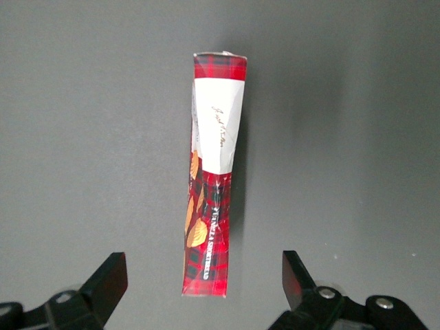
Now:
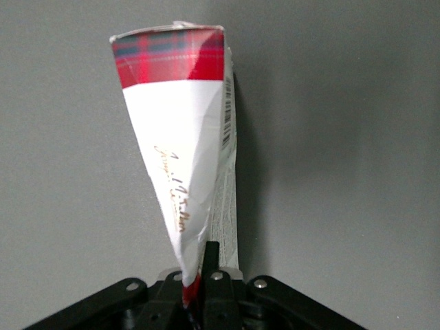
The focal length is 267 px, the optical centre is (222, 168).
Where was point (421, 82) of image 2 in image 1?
[339, 91]
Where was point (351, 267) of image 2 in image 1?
[297, 209]
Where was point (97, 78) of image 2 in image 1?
[137, 74]
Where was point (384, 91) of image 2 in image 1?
[319, 95]
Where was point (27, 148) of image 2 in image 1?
[81, 119]
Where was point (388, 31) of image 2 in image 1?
[321, 59]
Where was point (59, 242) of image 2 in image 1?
[98, 188]
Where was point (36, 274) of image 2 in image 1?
[78, 212]
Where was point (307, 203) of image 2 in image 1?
[271, 164]
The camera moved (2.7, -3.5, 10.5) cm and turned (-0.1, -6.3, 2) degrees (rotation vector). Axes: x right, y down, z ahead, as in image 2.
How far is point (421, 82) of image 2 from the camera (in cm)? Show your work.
In image 1: (339, 91)
Lens distortion: small
Corrected for the turn = (339, 91) rotated by (0.1, 6.3, -2) degrees = (373, 81)
Disparity in x = 373 - 421 = -48 px
Pixels from centre = 373 - 222 = 151 px
Depth = (focal length · move right - pixels from centre · move ahead) / disparity = (267 · 2.7 - 151 · 10.5) / (-48) = (720.9 - 1585.5) / (-48) = -864.6 / (-48) = 18.0 cm
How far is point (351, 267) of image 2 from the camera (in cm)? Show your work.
In image 1: (297, 209)
Lens distortion: small
Corrected for the turn = (297, 209) rotated by (0.1, 6.3, -2) degrees = (331, 207)
Disparity in y = 207 - 267 = -60 px
Pixels from centre = 207 - 168 = 39 px
Depth = (focal length · move down - pixels from centre · move ahead) / disparity = (267 · (-3.5) - 39 · 10.5) / (-60) = (-934.5 - 409.5) / (-60) = -1344 / (-60) = 22.4 cm
